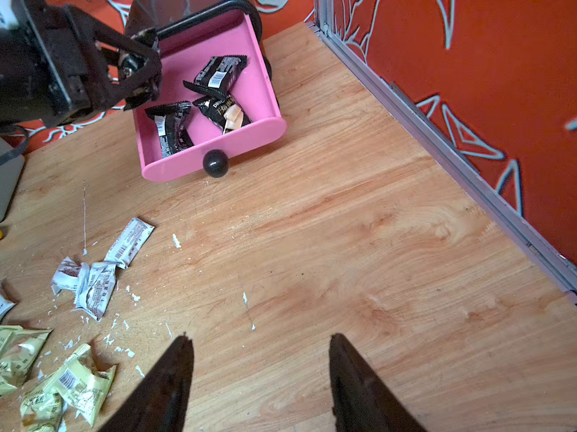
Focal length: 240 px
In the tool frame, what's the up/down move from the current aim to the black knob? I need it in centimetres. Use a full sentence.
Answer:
Aligning the fingers with the black knob, as seen in the wrist camera, takes a vertical move of 1.0 cm up.
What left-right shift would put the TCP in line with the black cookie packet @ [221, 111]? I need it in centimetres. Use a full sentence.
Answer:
The TCP must translate sideways to align with the black cookie packet @ [221, 111], by 4.6 cm left.
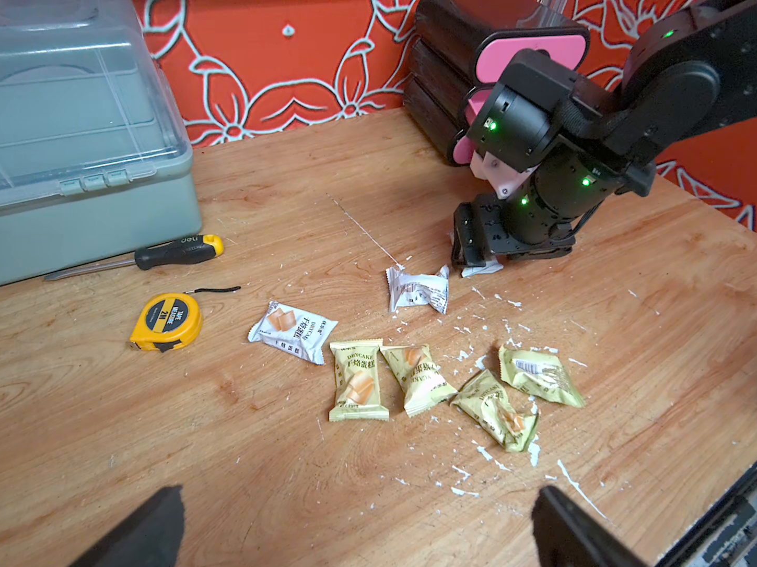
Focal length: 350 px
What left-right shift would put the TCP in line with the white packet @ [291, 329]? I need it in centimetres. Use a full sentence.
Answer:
The TCP must translate sideways to align with the white packet @ [291, 329], by 6.4 cm left.
